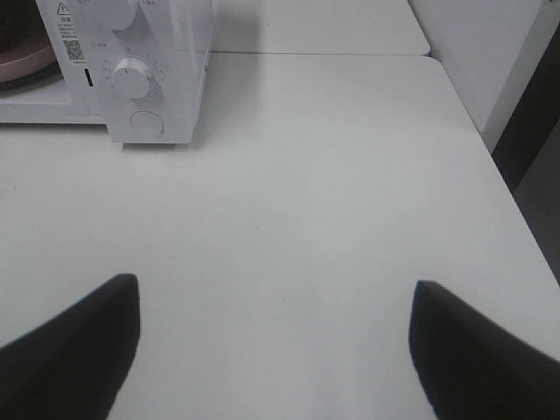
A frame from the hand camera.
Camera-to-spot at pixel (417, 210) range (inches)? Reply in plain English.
The camera's distance to the spot at pixel (417, 210) comes out to 18.6 inches.
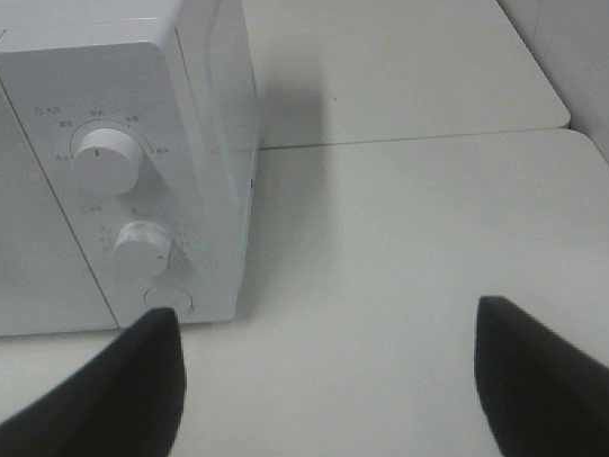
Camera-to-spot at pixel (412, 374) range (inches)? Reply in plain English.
The camera's distance to the spot at pixel (412, 374) comes out to 16.4 inches.
